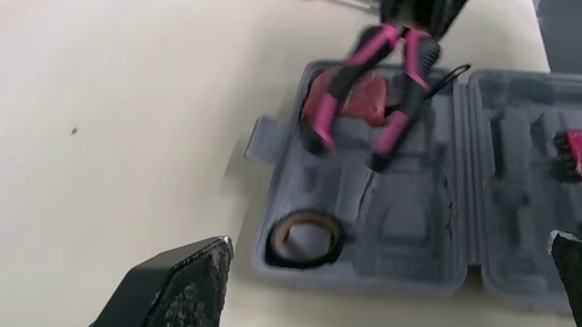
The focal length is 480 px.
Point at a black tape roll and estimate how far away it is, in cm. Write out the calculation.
Pixel: (314, 218)
Edges: (267, 239), (343, 239)
Apparent size = 343 − 267 = 76 px
Actual size ≈ 4.1 cm
Distance = focal length × actual size ÷ apparent size = 480 × 4.1 ÷ 76 = 25.9 cm
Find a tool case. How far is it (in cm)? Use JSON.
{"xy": [476, 190], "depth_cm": 28.4}
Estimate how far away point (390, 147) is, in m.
0.295
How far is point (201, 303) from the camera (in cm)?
8.4
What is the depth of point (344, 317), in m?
0.242
